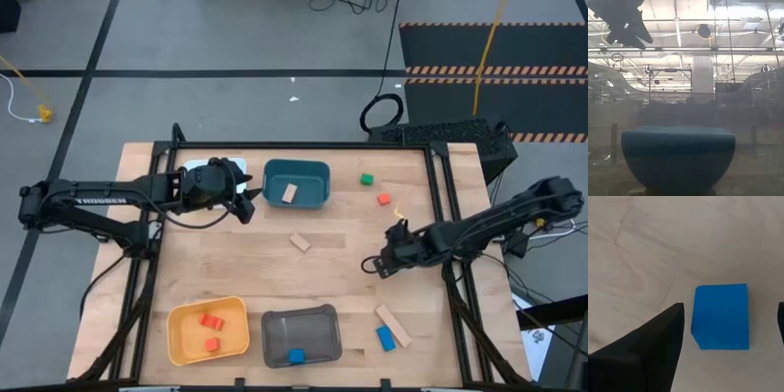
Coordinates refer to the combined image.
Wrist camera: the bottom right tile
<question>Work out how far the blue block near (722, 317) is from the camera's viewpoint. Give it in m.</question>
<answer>0.111 m</answer>
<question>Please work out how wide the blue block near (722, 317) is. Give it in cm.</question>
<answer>3.0 cm</answer>
